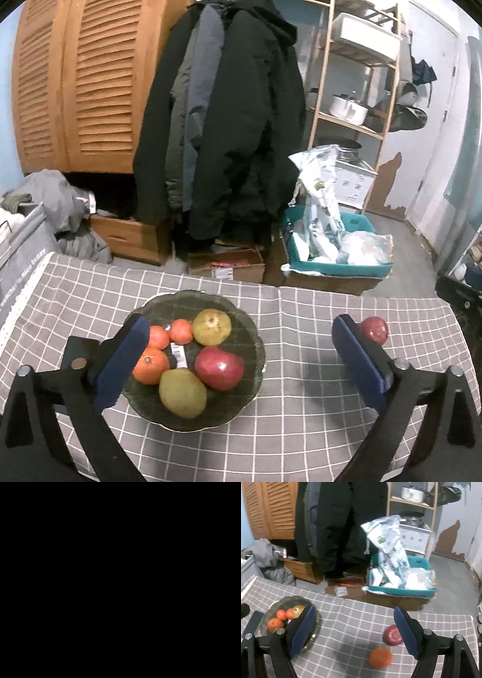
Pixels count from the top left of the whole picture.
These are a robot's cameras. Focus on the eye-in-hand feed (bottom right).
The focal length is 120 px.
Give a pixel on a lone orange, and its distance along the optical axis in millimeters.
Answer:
[380, 657], 279 millimeters

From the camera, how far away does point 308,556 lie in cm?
68.6

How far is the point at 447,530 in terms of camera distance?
120.4 centimetres

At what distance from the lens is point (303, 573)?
3.100 ft

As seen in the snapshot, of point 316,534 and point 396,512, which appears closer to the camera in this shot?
point 316,534

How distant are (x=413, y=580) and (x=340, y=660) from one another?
47.6 centimetres

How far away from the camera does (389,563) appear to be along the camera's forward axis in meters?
0.586

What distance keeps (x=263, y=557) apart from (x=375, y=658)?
933mm

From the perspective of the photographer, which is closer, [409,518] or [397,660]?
[397,660]

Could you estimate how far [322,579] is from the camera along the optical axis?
1045 mm

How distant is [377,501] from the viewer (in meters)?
0.582

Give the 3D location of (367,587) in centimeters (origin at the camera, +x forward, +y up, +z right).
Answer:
(59.6, -3.6, 2.8)

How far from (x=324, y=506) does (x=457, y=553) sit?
5.895ft

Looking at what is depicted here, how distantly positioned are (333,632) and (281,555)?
2.882ft

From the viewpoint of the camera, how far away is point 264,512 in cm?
61.3

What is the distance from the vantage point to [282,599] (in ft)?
1.340

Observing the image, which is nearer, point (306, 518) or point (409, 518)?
point (306, 518)

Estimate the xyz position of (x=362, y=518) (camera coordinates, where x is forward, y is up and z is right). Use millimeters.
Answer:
(536, 294, 6)
